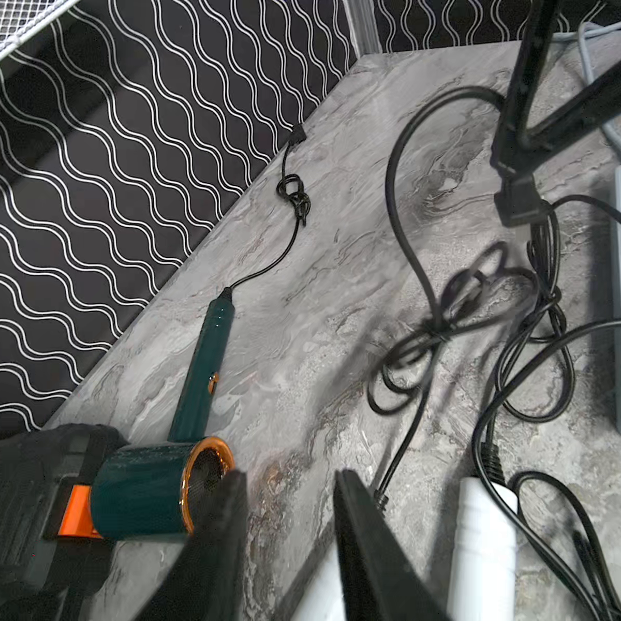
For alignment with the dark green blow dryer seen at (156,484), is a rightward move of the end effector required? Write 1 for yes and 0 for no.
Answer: 0
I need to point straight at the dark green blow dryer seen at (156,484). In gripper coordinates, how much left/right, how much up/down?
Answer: 4.2 inches left and 6.3 inches down.
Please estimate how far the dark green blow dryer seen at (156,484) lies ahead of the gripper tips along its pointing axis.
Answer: ~4.6 inches.
